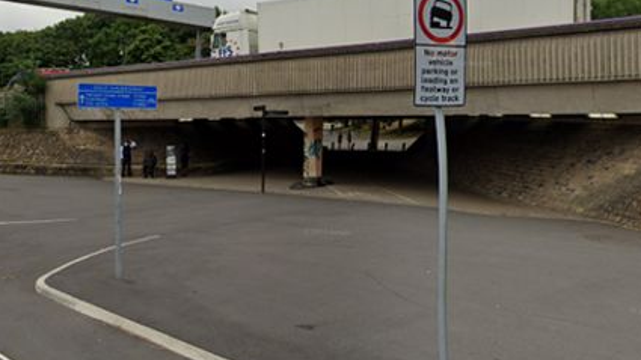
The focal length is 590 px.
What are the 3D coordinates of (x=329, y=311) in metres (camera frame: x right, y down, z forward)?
(0.17, 1.54, 7.43)

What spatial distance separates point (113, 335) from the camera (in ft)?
22.8

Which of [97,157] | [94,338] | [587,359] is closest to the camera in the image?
[587,359]

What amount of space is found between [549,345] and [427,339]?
124cm

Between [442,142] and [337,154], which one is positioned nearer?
[442,142]

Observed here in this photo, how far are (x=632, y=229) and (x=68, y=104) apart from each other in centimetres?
2588

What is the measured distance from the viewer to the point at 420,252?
414 inches

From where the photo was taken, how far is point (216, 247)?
11.4m

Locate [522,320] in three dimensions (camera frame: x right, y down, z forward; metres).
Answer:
(2.37, 1.58, 6.86)

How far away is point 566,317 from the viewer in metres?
6.90

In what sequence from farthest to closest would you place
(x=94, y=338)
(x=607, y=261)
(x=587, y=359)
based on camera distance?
(x=607, y=261) → (x=94, y=338) → (x=587, y=359)

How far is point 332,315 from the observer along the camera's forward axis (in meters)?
7.26

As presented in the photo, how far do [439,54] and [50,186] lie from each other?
21.3 meters

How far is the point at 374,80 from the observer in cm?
1875

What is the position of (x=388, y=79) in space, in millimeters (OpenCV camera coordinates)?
(2244, -3262, 18450)

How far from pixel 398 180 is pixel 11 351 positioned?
1763cm

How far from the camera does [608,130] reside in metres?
15.5

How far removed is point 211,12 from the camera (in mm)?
31621

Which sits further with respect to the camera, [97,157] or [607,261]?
[97,157]

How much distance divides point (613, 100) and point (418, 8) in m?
11.1

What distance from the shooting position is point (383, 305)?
7.62 meters

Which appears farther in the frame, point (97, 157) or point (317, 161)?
point (97, 157)

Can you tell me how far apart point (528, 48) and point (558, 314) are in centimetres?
985
